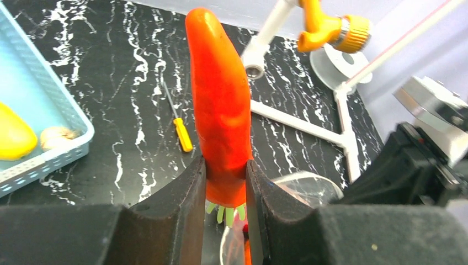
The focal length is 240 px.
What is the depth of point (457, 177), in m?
0.204
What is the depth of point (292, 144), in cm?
57.4
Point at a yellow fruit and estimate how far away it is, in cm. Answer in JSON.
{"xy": [14, 138], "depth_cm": 30.1}
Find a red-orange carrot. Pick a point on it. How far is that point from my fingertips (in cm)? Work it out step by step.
Where the fingertips would meet: pixel (225, 163), depth ≈ 14.9 cm
Red-orange carrot: pixel (221, 104), depth ≈ 10.0 cm
Ahead = object depth − fingertip depth = 10.0 − 14.9 = -4.9 cm
Right of the fingertips ≈ -0.1 cm
Down from the fingertips ≈ -3.0 cm
Total distance = √(ahead² + right² + down²) = √((-4.9)² + (-0.1)² + (-3.0)²) = 5.7 cm
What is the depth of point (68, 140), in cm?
32.6
